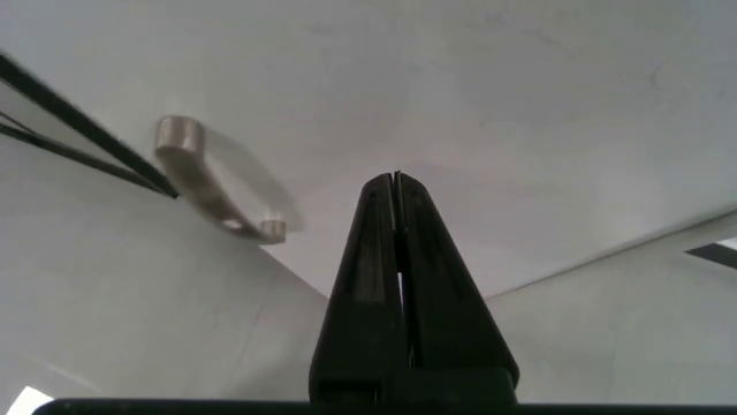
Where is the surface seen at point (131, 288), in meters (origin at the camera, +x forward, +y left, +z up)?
(0.915, 0.575, -0.205)

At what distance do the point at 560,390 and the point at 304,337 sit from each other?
0.549 m

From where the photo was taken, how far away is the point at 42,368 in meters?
0.859

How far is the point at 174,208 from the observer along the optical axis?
38.57 inches

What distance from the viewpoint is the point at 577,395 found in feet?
2.441

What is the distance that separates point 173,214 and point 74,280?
28.7 cm

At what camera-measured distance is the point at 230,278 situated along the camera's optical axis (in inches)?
35.64

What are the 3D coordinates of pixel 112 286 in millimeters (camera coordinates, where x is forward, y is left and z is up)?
(921, 628, -201)

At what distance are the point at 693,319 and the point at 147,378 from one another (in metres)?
1.186

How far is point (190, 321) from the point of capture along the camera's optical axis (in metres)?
0.874

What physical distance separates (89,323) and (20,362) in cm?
16.8

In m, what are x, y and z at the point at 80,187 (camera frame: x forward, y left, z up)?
(1.028, 0.789, 0.049)

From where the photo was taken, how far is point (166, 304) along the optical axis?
893 millimetres

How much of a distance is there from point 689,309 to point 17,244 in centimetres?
162.7

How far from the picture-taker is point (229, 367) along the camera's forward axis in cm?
82.7

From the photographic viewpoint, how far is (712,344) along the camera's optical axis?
764 millimetres

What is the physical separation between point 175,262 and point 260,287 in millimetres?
234

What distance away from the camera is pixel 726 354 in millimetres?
755
